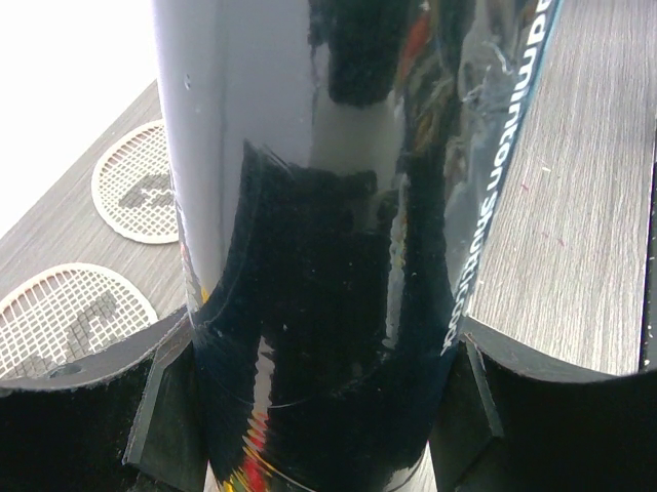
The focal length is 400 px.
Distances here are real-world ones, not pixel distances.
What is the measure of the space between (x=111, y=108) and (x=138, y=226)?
286mm

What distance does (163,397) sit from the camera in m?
0.092

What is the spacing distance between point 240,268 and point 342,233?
0.061 ft

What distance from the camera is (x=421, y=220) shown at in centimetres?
6.1

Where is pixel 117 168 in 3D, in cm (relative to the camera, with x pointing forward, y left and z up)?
(55.0, 29.1, 11.0)

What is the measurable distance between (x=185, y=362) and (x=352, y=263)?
0.061 meters

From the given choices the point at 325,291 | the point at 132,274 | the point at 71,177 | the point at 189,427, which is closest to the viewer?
the point at 325,291

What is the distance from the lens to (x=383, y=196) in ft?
0.190

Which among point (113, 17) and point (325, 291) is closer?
point (325, 291)

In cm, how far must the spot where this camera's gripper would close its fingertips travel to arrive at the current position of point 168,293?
32.1

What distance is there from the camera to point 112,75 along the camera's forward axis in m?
0.632

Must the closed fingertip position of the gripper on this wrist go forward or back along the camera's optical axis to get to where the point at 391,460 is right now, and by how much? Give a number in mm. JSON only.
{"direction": "back", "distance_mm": 59}

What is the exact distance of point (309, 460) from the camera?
0.279 ft

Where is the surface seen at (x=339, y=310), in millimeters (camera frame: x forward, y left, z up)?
(66, -2, -10)

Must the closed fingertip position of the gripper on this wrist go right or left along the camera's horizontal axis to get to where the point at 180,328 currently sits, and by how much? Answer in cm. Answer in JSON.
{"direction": "left", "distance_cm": 3.5}

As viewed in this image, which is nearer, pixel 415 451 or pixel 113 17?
pixel 415 451

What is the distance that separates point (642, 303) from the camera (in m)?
0.336

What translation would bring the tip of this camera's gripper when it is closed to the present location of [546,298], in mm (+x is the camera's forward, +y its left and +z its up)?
(203, -195, -26)

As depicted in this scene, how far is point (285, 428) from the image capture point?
81 mm

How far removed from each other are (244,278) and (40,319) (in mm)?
474

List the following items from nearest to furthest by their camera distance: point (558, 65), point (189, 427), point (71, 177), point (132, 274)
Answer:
point (189, 427) → point (132, 274) → point (558, 65) → point (71, 177)

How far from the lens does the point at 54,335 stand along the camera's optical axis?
0.414m

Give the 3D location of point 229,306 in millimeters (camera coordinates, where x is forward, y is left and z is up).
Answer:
(72, 18, -11)

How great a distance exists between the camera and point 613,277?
1.158 feet

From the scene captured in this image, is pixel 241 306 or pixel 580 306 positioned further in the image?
pixel 580 306

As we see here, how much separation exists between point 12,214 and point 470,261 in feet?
2.146

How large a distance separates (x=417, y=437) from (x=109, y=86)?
0.719m
